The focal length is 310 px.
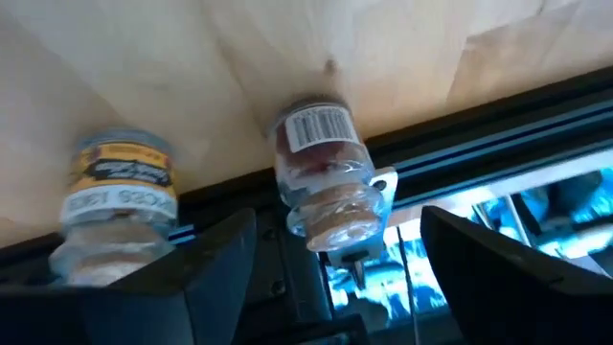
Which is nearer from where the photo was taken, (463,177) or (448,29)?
(448,29)

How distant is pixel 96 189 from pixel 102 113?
0.095 feet

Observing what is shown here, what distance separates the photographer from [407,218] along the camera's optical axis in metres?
0.235

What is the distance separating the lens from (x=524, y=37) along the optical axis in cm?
13.2

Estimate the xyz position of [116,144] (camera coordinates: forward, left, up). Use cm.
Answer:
(11.7, 7.2, 1.1)

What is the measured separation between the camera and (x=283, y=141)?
0.128m

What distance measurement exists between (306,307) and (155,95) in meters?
0.115

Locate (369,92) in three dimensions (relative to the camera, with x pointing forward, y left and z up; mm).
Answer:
(138, -28, 35)

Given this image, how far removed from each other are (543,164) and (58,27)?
25.4 centimetres

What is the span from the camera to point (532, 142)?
183 millimetres

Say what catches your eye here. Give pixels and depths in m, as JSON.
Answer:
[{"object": "black frame rail", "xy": [460, 144], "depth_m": 0.158}]

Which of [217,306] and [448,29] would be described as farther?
[448,29]

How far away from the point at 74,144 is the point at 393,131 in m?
0.146

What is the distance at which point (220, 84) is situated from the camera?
0.381 ft

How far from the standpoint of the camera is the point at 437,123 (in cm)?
16.3

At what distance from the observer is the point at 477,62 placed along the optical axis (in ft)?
0.451

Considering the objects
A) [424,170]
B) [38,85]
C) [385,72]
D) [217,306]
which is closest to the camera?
[217,306]

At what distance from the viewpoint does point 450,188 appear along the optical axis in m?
0.205
